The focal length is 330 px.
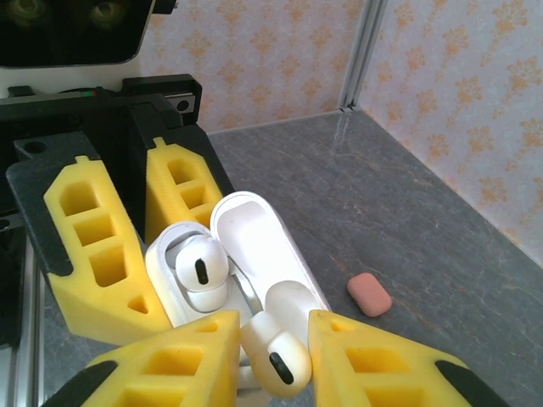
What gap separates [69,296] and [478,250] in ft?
1.985

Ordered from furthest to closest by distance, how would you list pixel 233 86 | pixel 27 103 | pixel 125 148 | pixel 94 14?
1. pixel 233 86
2. pixel 125 148
3. pixel 27 103
4. pixel 94 14

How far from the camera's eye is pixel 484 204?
62.5cm

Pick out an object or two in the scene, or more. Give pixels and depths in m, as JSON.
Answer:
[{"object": "small salmon-pink rounded case", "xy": [369, 294], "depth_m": 0.446}, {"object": "open lid", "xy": [254, 242], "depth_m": 0.103}]

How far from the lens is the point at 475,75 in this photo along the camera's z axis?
58.9 cm

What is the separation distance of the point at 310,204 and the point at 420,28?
1.432 ft

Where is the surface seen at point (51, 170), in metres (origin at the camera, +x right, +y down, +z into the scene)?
(-0.069, -0.010, 0.102)

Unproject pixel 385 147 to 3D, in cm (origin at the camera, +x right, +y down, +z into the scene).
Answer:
(24.6, -11.9, 73.6)

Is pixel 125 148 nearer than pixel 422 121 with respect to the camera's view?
Yes

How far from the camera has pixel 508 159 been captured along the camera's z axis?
568 mm

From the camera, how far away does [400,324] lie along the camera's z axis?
17.37 inches

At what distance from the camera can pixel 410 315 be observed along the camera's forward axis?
0.451 meters

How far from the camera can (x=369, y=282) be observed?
0.458 meters

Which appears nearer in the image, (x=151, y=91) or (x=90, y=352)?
(x=151, y=91)

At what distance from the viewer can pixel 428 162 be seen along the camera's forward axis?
0.721 metres

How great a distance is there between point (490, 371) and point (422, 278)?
13.8cm

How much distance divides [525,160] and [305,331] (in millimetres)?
617

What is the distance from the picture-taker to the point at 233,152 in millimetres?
669
